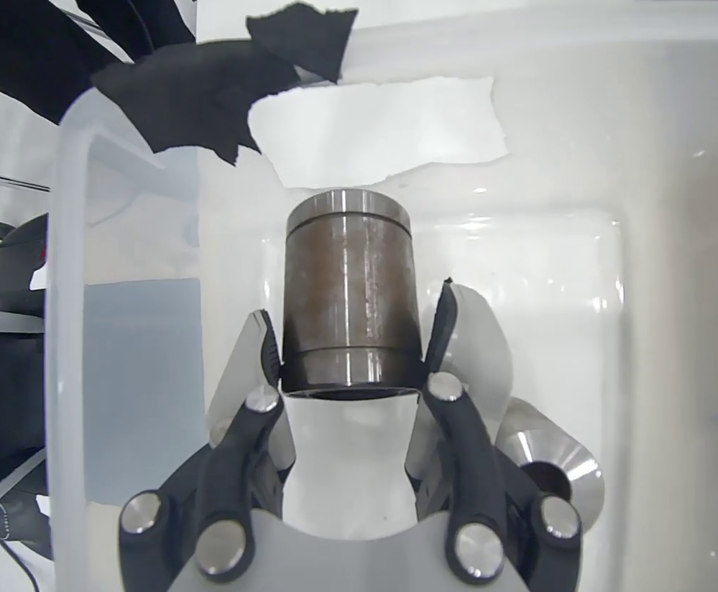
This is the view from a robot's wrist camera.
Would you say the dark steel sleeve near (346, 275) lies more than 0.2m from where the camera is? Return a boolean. false
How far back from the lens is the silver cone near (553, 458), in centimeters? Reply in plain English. The silver cone near (553, 458) has a depth from the camera of 9.7cm.
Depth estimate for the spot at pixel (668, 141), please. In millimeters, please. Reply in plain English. The spot at pixel (668, 141) sits 99mm from the camera.
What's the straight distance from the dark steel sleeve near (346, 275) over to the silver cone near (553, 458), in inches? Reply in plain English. Taking depth into account, the dark steel sleeve near (346, 275) and the silver cone near (553, 458) are 3.3in apart.
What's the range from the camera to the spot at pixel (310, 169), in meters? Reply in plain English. Along the camera's viewing axis, the spot at pixel (310, 169) is 0.118m out.
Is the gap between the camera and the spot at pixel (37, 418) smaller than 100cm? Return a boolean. true
